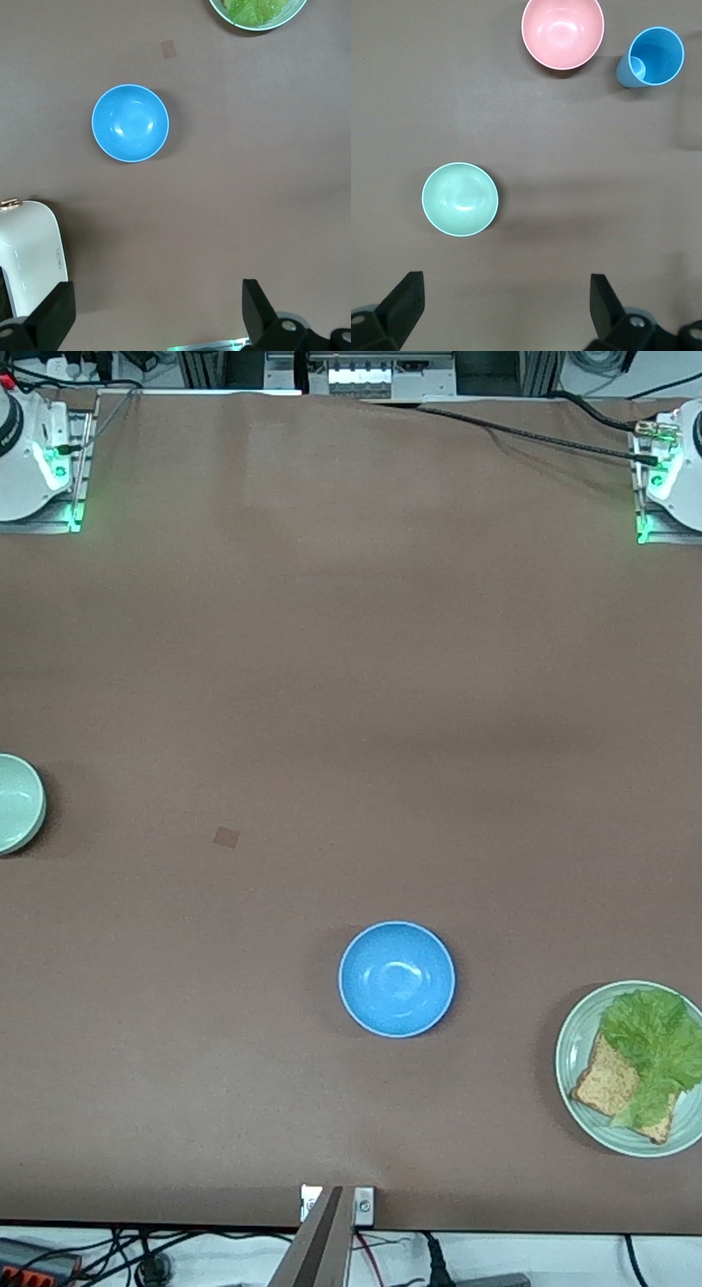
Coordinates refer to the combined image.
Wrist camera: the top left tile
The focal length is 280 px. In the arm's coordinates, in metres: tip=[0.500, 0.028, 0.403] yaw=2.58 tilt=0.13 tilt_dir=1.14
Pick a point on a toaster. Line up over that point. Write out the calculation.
Toaster: at (7, 255)
Spot straight below the gripper: (169, 165)
Offset right in the picture ≈ -0.245 m
Offset up in the picture ≈ -0.103 m
Picture right, in the arm's axes = (cos(yaw), sin(yaw)) = (cos(2.58), sin(2.58)) = (-0.846, 0.533)
Picture up, in the arm's axes = (-sin(yaw), cos(yaw)) = (-0.533, -0.846)
Move = offset right × picture right + offset up × picture up = -0.245 × (-0.846, 0.533) + (-0.103) × (-0.533, -0.846) = (0.262, -0.043) m
New position = tip + move = (0.500, 0.028) + (0.262, -0.043) = (0.762, -0.015) m
Length of the move = √(0.262² + (-0.043)²) = 0.266 m
Already lined up (within 0.02 m)? 0.266 ≥ 0.02, so no
